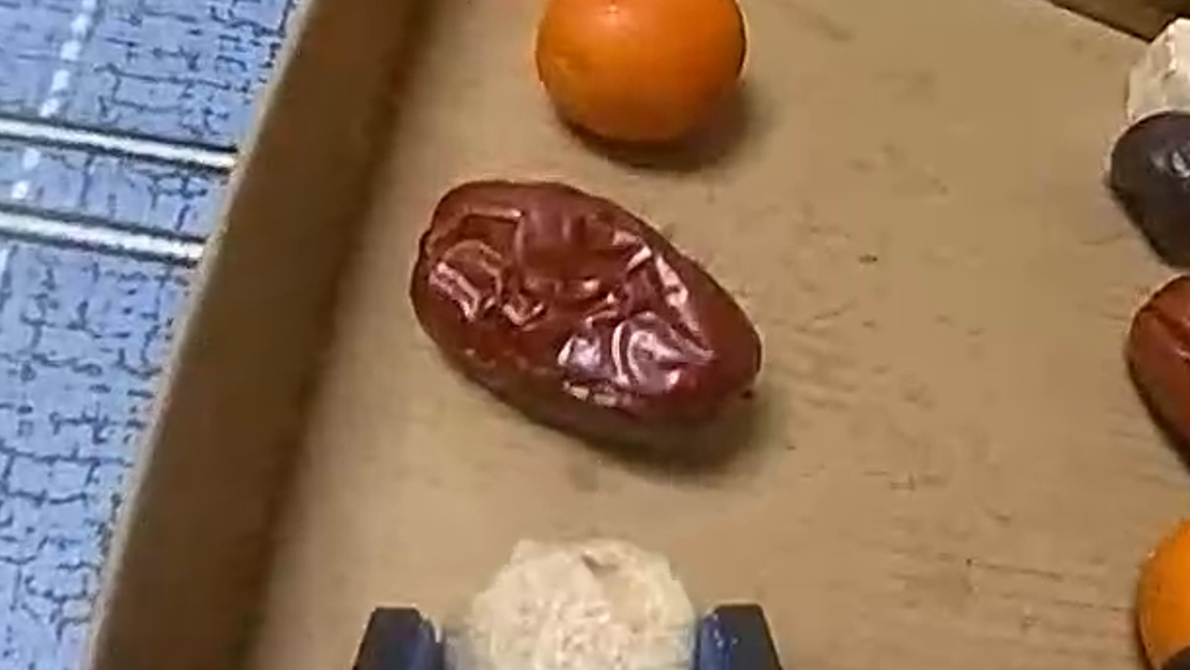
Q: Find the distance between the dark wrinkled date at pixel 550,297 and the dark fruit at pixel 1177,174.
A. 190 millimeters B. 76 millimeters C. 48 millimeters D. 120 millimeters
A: D.
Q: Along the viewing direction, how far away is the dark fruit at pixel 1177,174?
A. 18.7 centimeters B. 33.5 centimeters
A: A.
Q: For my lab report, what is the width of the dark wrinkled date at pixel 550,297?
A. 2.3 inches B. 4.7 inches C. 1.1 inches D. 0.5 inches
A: C.
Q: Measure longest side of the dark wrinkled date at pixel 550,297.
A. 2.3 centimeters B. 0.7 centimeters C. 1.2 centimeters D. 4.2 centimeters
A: D.
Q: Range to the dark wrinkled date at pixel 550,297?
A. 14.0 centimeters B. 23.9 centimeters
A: A.
